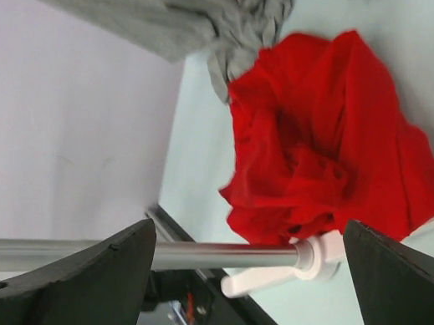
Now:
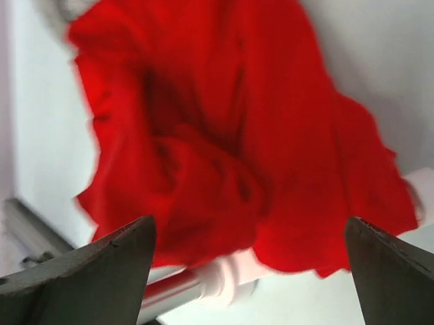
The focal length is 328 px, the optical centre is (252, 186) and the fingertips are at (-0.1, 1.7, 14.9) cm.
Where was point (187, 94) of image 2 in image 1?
[304, 125]
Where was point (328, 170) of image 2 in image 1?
[392, 167]
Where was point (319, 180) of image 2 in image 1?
[386, 174]
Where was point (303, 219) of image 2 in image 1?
[374, 197]
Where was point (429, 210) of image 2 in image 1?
out of view
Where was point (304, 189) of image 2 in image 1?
[376, 179]
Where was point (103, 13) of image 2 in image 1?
[255, 74]
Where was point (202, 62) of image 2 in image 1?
[318, 104]
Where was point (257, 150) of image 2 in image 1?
[348, 154]
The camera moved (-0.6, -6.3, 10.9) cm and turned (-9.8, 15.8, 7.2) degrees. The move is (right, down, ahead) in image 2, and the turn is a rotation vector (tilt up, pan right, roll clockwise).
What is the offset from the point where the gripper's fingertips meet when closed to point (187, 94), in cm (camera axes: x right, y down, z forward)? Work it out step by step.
Match in image 1: (304, 125)
Lens distortion: small
With the camera's turn undone = (304, 125) rotated by (9.8, -15.8, -7.2) degrees = (201, 64)
Disparity in y = 64 - 94 = -30 px
Pixels from centre = 64 - 186 = -122 px
Depth = (focal length * move down - pixels from centre * move ahead) / disparity = (328 * (-6.3) - (-122) * 10.9) / (-30) = (-2066.4 - (-1329.8)) / (-30) = -736.6 / (-30) = 24.6 cm
Right of the camera = (x - centre x) * depth / focal length = (187 - 252) * 24.6 / 328 = -4.9 cm
Down from the camera = (y - centre y) * depth / focal length = (94 - 186) * 24.6 / 328 = -6.9 cm
Offset = (right, down, depth) - fingertips = (-4.9, -6.9, 24.6) - (-0.1, 1.7, 14.9) = (-4.8, -8.6, 9.7) cm
Would the fingertips close on that exact spot? no
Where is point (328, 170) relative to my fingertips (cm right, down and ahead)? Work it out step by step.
Match in image 1: (392, 167)
Lens distortion: small
With the camera's turn undone = (392, 167) rotated by (9.8, -15.8, -7.2) degrees = (290, 102)
Disparity in y = 102 - 170 = -68 px
Pixels from centre = 102 - 186 = -84 px
Depth = (focal length * move down - pixels from centre * move ahead) / disparity = (328 * (-6.3) - (-84) * 10.9) / (-68) = (-2066.4 - (-915.6)) / (-68) = -1150.8 / (-68) = 16.9 cm
Right of the camera = (x - centre x) * depth / focal length = (328 - 252) * 16.9 / 328 = 3.9 cm
Down from the camera = (y - centre y) * depth / focal length = (170 - 186) * 16.9 / 328 = -0.8 cm
Offset = (right, down, depth) - fingertips = (3.9, -0.8, 16.9) - (-0.1, 1.7, 14.9) = (4.0, -2.5, 2.0) cm
Would the fingertips close on that exact spot? no
